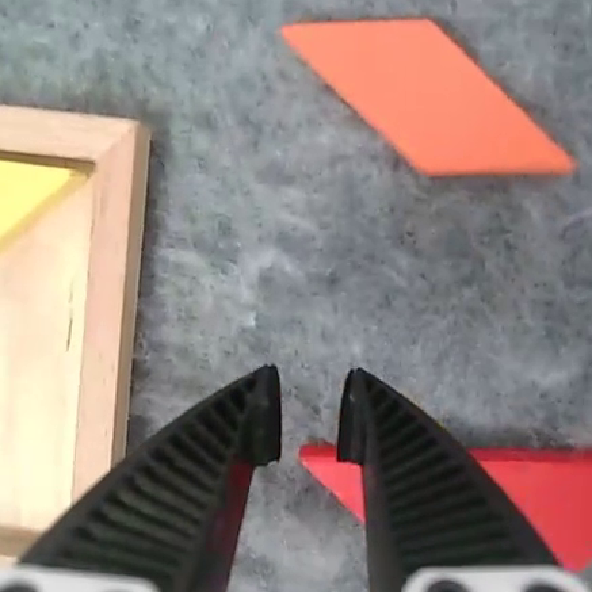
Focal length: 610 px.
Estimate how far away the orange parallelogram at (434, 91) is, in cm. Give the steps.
True size ≈ 2.6 cm
Edges: (388, 140), (469, 55)
Size in pixels = √((469 - 388)² + (140 - 55)²) = 117 px
Distance = focal length × true size / size in pixels = 610 × 2.6 / 117 = 13.6 cm
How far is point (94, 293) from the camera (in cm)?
15.4
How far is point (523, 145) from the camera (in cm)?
14.1
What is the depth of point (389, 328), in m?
0.155
